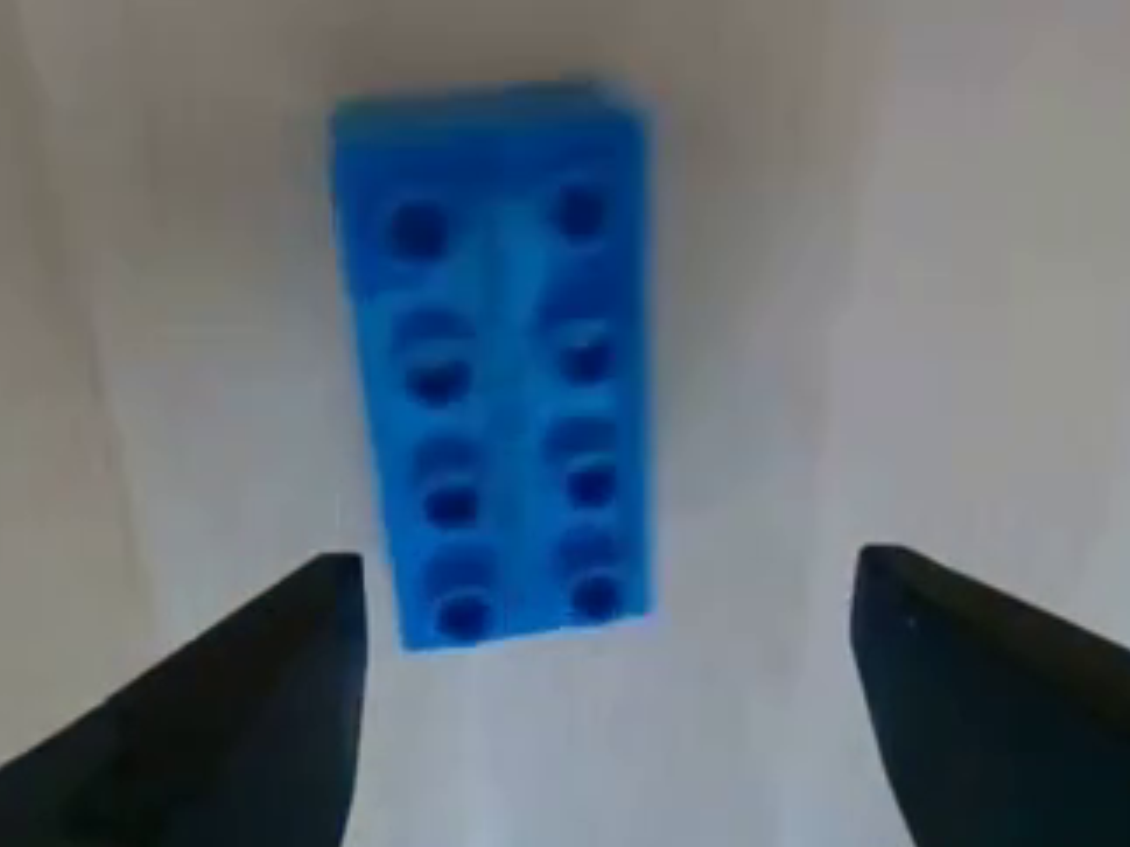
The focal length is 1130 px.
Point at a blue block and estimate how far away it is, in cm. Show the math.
Pixel: (495, 369)
Opposite edges: (359, 380), (648, 350)
Span in pixels = √((648 - 359)² + (380 - 350)²) = 291 px
Actual span ≈ 3.5 cm
Depth = focal length · actual span / span in pixels = 1130 · 3.5 / 291 = 13.6 cm
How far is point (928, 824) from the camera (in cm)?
8.7
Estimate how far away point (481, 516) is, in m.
0.142
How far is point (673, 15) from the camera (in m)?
0.130
